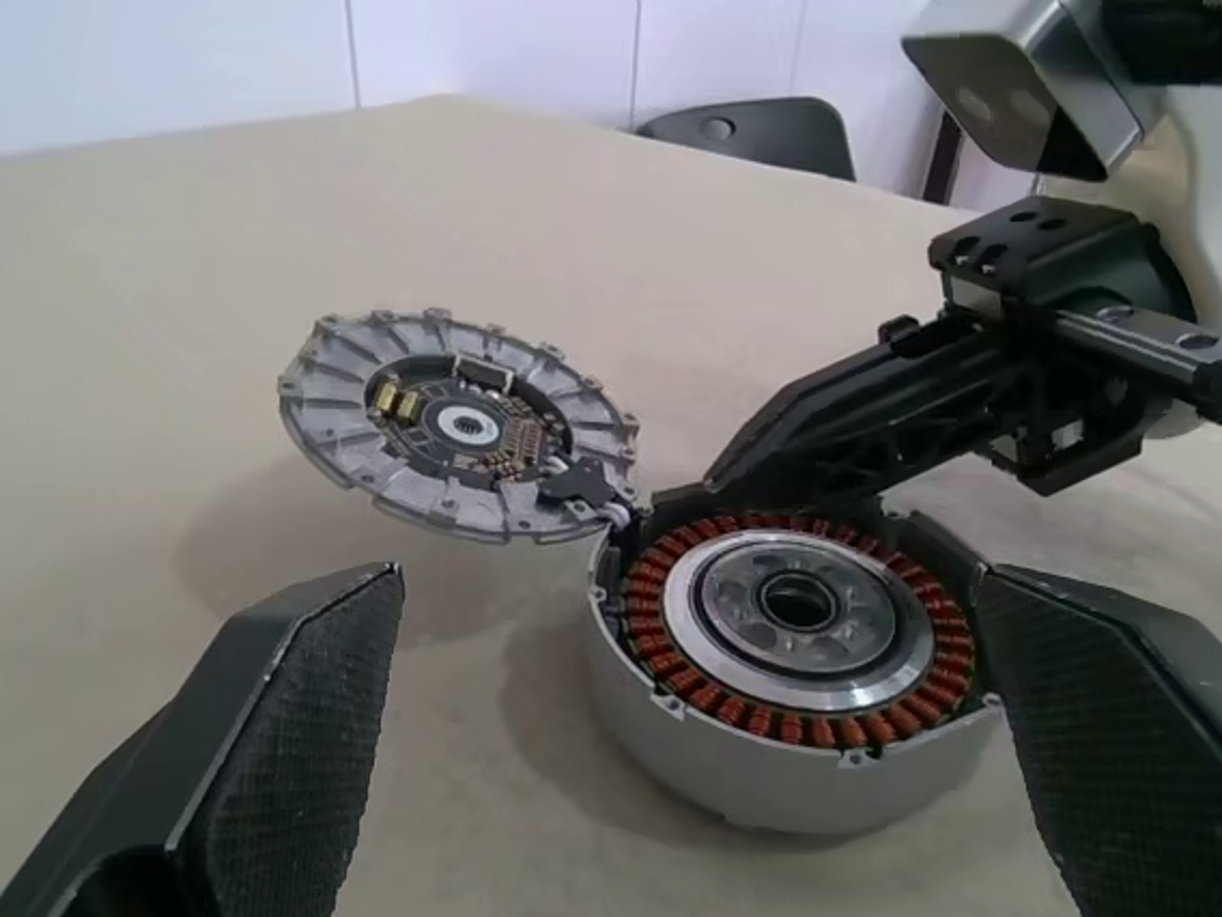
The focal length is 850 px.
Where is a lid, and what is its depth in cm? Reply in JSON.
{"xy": [470, 429], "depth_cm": 21.0}
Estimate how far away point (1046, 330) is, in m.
0.17
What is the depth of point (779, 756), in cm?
15.3
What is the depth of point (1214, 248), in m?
0.17
